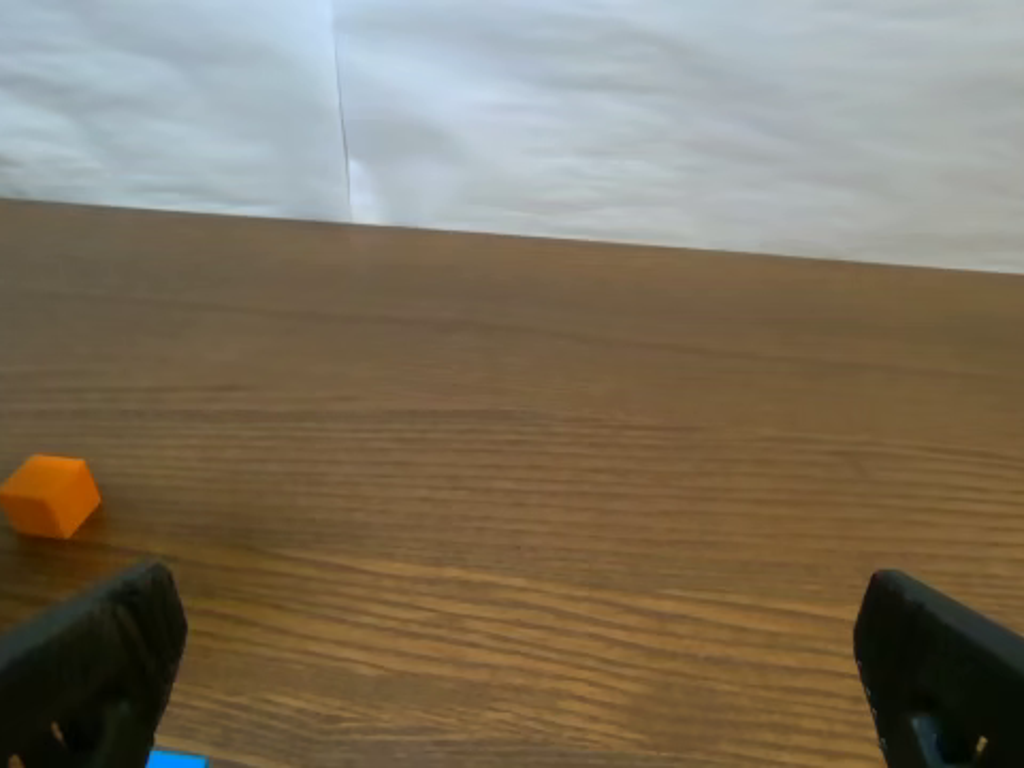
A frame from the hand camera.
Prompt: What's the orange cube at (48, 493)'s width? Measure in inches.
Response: about 1.6 in

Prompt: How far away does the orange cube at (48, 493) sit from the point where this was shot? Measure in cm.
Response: about 31.2 cm

